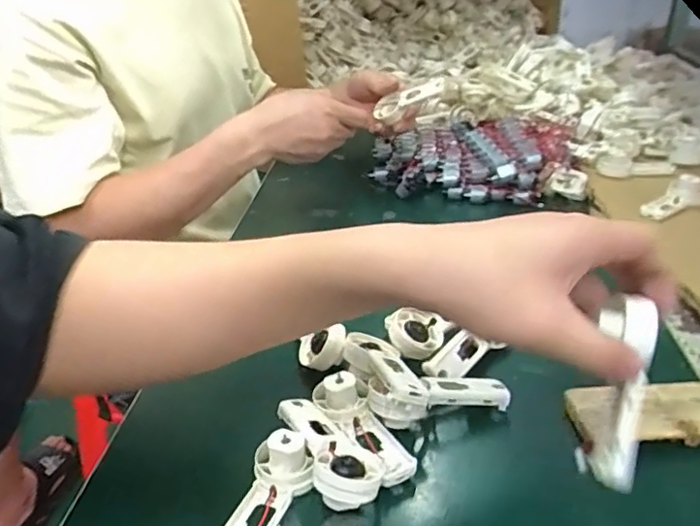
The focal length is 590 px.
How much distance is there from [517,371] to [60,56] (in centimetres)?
51.2

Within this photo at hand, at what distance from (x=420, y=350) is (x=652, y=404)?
0.504 feet

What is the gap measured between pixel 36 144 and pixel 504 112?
60.7cm

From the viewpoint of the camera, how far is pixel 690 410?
371 millimetres

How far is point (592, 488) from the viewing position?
1.205 feet

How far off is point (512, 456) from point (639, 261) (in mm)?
159

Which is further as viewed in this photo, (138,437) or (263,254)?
(138,437)

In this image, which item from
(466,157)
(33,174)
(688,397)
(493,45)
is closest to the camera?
(688,397)

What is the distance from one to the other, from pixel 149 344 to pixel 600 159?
1.858ft

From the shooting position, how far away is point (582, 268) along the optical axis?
0.915ft

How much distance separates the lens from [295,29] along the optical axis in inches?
44.46

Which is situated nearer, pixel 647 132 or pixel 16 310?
pixel 16 310

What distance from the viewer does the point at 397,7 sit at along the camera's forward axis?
1.35 meters

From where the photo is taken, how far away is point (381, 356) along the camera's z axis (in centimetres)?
39.7

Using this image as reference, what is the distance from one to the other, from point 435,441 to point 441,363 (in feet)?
0.17

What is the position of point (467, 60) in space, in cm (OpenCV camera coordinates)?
(21.9, -37.6, 110.0)

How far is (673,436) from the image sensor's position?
1.162ft

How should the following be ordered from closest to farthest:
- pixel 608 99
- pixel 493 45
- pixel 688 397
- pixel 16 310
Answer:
pixel 16 310 < pixel 688 397 < pixel 608 99 < pixel 493 45

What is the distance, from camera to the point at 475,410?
40.1 centimetres

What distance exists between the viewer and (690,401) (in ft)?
1.24

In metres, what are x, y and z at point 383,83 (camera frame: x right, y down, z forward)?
(0.040, -0.215, 0.711)

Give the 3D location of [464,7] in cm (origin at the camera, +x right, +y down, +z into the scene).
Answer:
(22.2, -49.4, 114.4)

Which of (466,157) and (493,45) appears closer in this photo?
(466,157)
